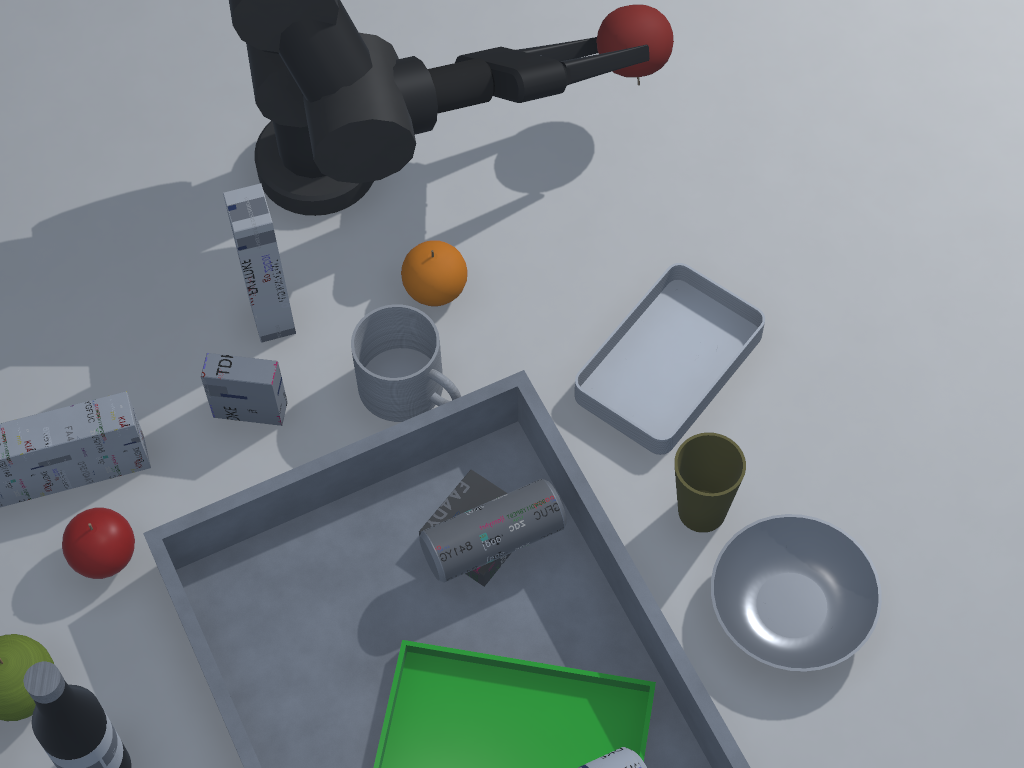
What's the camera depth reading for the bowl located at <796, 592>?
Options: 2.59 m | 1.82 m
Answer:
1.82 m
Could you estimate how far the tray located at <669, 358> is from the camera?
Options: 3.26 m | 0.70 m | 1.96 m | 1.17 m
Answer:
1.96 m
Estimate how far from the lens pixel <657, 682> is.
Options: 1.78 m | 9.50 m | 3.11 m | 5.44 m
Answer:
1.78 m
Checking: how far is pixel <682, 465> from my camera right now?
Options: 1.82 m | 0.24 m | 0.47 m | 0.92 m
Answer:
1.82 m
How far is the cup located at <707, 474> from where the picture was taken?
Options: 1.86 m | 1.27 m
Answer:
1.86 m
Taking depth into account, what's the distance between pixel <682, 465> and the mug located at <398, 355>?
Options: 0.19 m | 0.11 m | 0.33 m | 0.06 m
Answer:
0.33 m
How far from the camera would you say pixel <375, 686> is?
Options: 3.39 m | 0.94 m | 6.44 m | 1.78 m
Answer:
1.78 m
